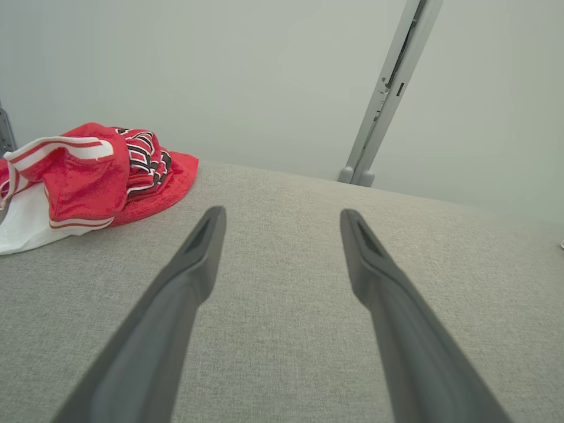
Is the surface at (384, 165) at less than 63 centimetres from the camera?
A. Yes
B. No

B

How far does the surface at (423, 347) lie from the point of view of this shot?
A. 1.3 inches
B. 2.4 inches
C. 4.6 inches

B

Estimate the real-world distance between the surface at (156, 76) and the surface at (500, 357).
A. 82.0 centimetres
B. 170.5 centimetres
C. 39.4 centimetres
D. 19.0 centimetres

A

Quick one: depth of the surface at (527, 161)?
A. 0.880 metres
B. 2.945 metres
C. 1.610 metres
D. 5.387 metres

A

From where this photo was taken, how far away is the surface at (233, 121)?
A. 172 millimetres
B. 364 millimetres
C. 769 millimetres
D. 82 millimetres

C

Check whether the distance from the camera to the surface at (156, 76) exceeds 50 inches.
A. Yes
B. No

B

